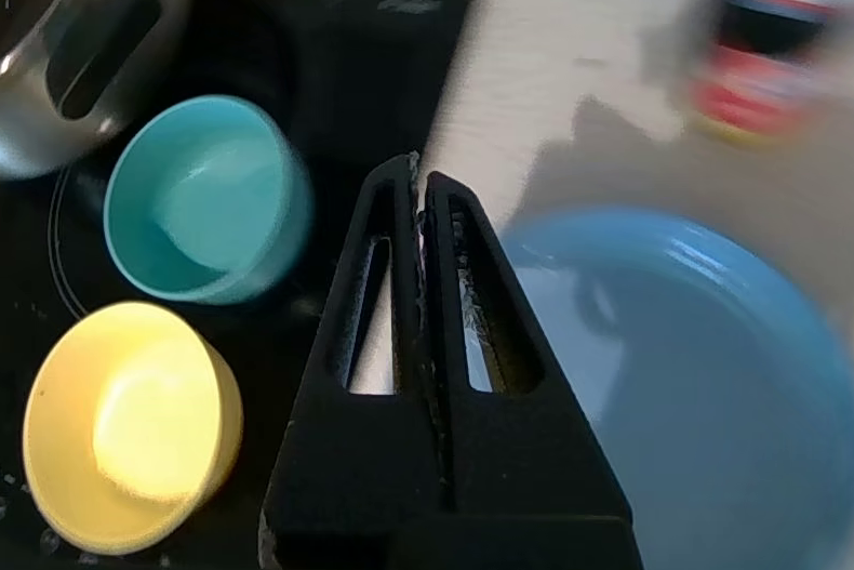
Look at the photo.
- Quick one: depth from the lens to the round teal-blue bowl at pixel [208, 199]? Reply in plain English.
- In camera coordinates, the round teal-blue bowl at pixel [208, 199] has a depth of 41.7 centimetres.
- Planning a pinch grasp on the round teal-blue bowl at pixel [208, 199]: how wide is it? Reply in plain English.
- The width across the round teal-blue bowl at pixel [208, 199] works out to 11.8 centimetres.
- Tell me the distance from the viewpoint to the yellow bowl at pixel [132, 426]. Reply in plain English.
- The distance from the camera to the yellow bowl at pixel [132, 426] is 39.5 centimetres.
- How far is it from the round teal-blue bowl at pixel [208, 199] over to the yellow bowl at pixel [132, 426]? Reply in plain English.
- Measured point to point, the round teal-blue bowl at pixel [208, 199] and the yellow bowl at pixel [132, 426] are 13.6 centimetres apart.
